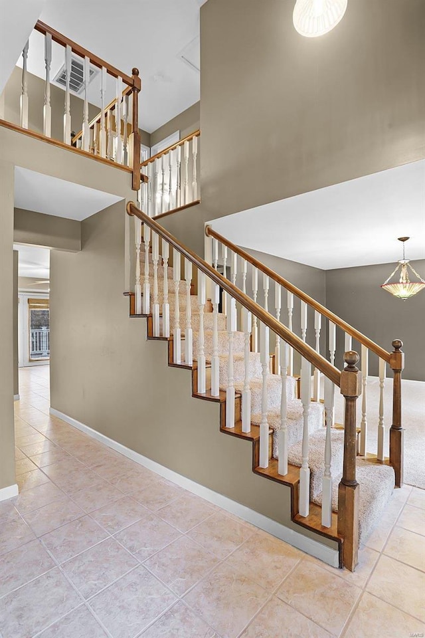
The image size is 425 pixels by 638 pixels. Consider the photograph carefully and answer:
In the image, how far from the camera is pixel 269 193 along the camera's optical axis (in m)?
3.09

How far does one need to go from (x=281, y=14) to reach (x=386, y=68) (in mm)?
1339

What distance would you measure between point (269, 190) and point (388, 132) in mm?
1026

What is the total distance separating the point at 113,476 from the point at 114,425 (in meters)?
0.60

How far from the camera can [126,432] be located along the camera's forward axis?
9.99 feet

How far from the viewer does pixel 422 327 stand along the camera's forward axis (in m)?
5.88

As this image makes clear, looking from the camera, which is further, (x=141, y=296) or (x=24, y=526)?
(x=141, y=296)

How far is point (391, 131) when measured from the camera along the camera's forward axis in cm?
239

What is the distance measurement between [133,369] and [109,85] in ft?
16.2

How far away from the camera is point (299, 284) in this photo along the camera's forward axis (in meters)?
6.16

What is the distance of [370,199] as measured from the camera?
291cm

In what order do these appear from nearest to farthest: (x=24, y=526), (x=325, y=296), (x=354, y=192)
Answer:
(x=24, y=526) < (x=354, y=192) < (x=325, y=296)

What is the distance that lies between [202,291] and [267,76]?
7.61 feet

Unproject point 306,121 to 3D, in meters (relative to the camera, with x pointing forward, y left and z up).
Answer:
(2.85, -0.82, 1.71)

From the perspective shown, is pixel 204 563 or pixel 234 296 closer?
pixel 204 563

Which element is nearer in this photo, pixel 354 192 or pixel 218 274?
pixel 218 274

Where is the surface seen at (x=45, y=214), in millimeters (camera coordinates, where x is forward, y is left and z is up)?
(3529, 1794, 1123)

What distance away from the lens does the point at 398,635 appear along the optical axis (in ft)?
4.36

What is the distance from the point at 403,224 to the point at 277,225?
54.2 inches

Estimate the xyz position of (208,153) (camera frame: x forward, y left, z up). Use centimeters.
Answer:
(365, 4, 184)

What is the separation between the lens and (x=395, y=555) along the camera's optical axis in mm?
1784

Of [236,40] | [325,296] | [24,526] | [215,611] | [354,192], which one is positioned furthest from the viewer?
[325,296]

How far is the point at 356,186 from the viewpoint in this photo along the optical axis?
267 cm
